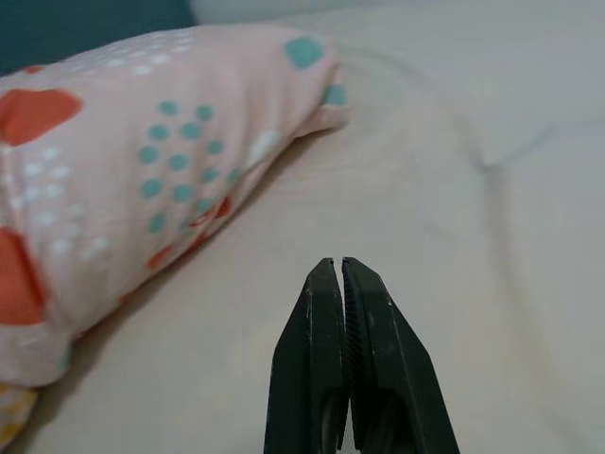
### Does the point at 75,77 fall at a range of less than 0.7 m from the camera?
Yep

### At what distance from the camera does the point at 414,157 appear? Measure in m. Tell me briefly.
Around 0.355 m.

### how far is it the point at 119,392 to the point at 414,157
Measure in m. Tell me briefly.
Roughly 0.301 m.

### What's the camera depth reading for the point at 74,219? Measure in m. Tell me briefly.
Approximately 0.239 m.

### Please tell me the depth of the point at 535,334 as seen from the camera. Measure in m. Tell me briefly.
0.211 m or so.

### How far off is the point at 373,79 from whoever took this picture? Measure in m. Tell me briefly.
Somewhere near 0.492 m.

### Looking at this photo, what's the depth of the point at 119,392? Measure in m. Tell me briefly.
It's about 0.252 m away.

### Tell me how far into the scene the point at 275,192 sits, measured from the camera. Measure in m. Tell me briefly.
Its depth is about 0.365 m.

